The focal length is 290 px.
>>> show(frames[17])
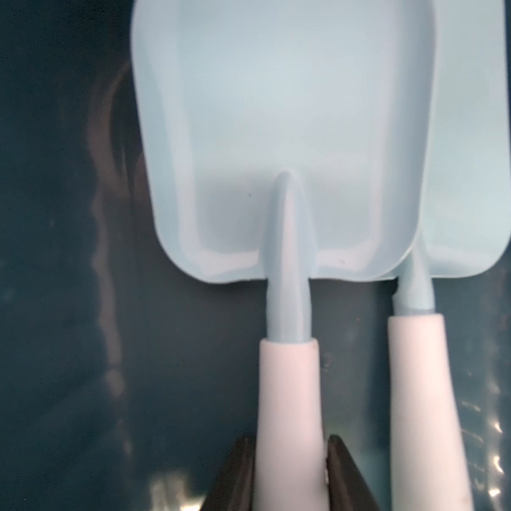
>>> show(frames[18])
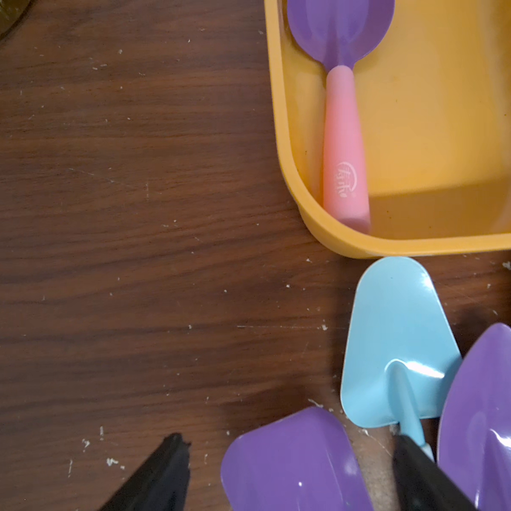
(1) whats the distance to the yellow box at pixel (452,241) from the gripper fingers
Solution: approximately 9.4 cm
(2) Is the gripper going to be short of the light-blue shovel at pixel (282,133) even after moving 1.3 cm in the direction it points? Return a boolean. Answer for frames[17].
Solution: true
